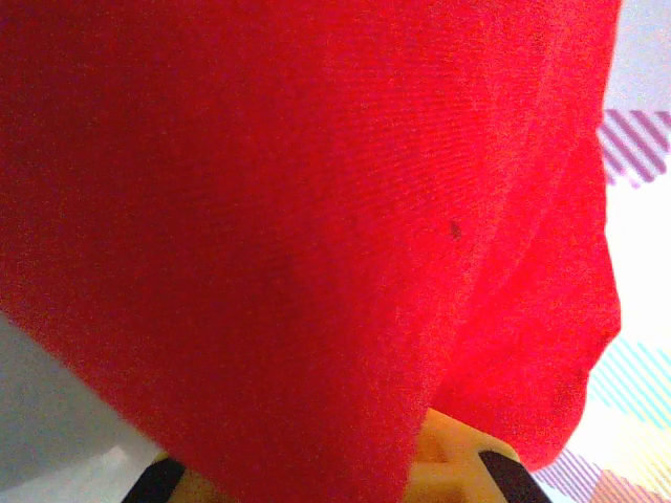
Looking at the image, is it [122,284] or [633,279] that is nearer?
[122,284]

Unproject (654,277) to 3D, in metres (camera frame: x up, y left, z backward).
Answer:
(-0.017, -0.224, -0.280)

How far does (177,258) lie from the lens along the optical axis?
38mm

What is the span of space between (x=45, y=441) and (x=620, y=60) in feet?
0.997

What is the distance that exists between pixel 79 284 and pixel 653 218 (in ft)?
1.061

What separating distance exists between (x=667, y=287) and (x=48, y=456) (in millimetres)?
348

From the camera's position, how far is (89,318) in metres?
0.039

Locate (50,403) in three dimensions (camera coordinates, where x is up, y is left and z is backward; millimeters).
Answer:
(-25, 46, -68)

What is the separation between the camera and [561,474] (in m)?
0.449

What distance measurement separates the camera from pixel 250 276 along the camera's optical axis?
0.131 ft

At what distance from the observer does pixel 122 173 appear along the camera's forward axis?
37 millimetres

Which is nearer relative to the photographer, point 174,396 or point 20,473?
point 174,396

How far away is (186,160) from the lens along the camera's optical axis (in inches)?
1.49

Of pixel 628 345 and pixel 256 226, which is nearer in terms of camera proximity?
pixel 256 226

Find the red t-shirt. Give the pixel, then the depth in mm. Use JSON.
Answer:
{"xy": [294, 231], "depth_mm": 41}

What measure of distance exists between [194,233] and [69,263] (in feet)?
0.038

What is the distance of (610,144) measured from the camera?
25.6cm

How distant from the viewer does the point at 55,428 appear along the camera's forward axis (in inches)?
2.73
